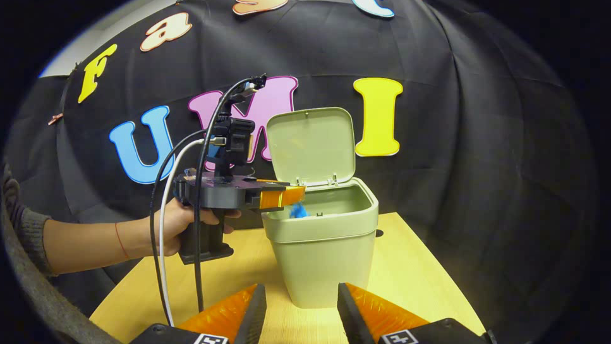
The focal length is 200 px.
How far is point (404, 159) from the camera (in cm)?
62.3
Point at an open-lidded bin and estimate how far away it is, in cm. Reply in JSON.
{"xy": [323, 243], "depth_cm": 32.8}
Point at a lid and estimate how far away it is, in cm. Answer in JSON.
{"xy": [309, 133], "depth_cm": 42.0}
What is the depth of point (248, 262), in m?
0.621
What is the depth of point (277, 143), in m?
0.435
